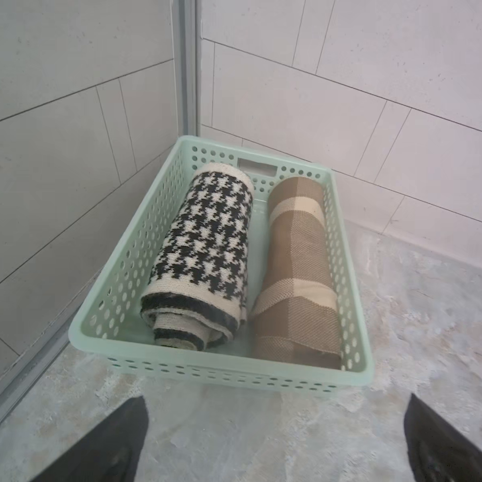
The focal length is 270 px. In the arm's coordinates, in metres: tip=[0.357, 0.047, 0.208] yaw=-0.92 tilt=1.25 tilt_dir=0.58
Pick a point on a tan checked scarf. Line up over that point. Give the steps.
Tan checked scarf: pixel (297, 267)
Going straight down, the gripper lands at: (230, 479)
Error right in the image ≈ 0.052 m
Error up in the image ≈ 0.177 m
Image right, in the arm's axes = (cos(yaw), sin(yaw)) = (cos(-0.92), sin(-0.92)) = (0.606, -0.796)
Image up, in the arm's axes = (-sin(yaw), cos(yaw)) = (0.796, 0.606)
Move = error right * image right + error up * image up = 0.052 * (0.606, -0.796) + 0.177 * (0.796, 0.606) = (0.172, 0.066) m
New position = tip + move = (0.357, 0.047) + (0.172, 0.066) = (0.529, 0.113) m
Length of the move = sqrt(0.172^2 + 0.066^2) = 0.184 m
Lined up before the move (within 0.02 m)? 0.184 >= 0.02, so no
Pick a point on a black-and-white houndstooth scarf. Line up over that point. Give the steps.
Black-and-white houndstooth scarf: pixel (207, 238)
Going straight down, the gripper lands at: (230, 479)
Error right in the image ≈ -0.056 m
Error up in the image ≈ 0.199 m
Image right, in the arm's axes = (cos(yaw), sin(yaw)) = (cos(-0.92), sin(-0.92)) = (0.606, -0.796)
Image up, in the arm's axes = (-sin(yaw), cos(yaw)) = (0.796, 0.606)
Move = error right * image right + error up * image up = -0.056 * (0.606, -0.796) + 0.199 * (0.796, 0.606) = (0.124, 0.165) m
New position = tip + move = (0.357, 0.047) + (0.124, 0.165) = (0.481, 0.212) m
Length of the move = sqrt(0.124^2 + 0.165^2) = 0.206 m
Lined up before the move (within 0.02 m)? 0.206 >= 0.02, so no
